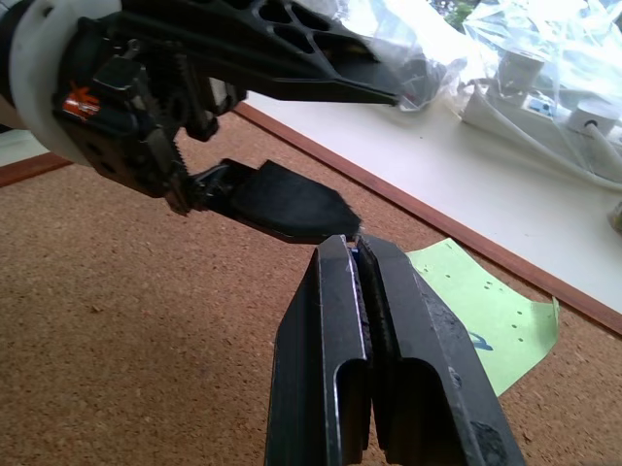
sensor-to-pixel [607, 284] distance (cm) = 26.9
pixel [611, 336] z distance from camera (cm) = 21.8
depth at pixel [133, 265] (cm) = 20.5
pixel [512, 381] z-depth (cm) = 18.7
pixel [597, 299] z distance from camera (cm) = 25.6
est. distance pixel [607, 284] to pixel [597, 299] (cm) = 2.3
